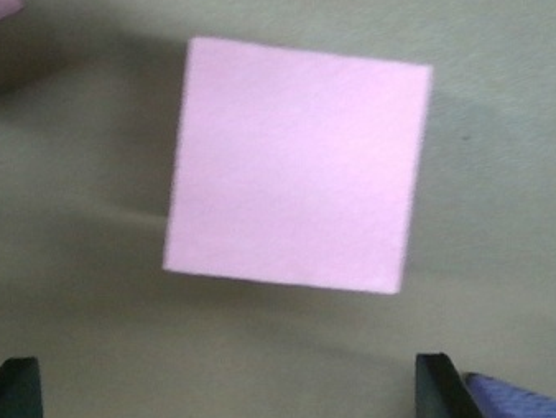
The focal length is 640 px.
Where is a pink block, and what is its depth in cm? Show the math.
Location: (298, 148)
Edges: (179, 153), (414, 182)
Span in pixels = √((414 - 179)² + (182 - 153)²) = 237 px
Real span ≈ 6.1 cm
Distance = focal length × real span / span in pixels = 640 × 6.1 / 237 = 16.5 cm
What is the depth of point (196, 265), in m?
0.164
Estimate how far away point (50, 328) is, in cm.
22.1
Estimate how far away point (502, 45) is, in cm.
22.0
